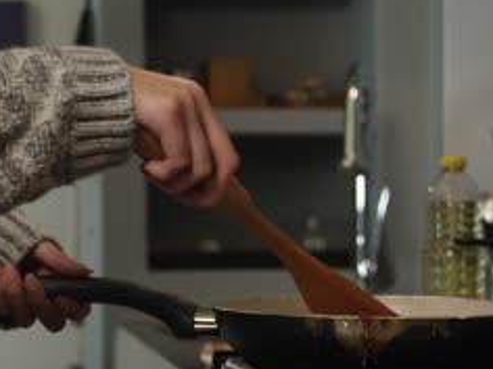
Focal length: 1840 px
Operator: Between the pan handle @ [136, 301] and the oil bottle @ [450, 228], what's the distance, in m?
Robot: 0.82
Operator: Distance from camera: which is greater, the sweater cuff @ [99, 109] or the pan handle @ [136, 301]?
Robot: pan handle
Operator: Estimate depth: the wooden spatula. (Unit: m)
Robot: 1.59
